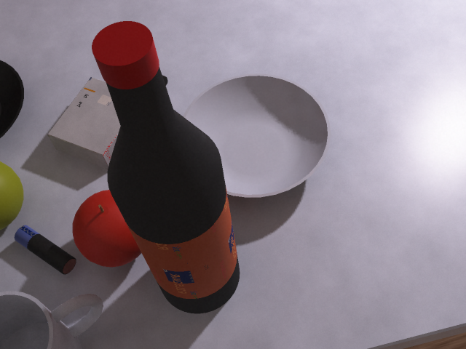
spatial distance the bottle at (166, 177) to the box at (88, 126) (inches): 11
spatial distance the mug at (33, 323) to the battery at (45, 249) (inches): 3
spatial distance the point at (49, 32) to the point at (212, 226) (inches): 18
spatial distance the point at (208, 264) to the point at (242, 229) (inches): 5
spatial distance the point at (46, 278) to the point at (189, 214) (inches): 10
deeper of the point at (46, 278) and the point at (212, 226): point at (46, 278)
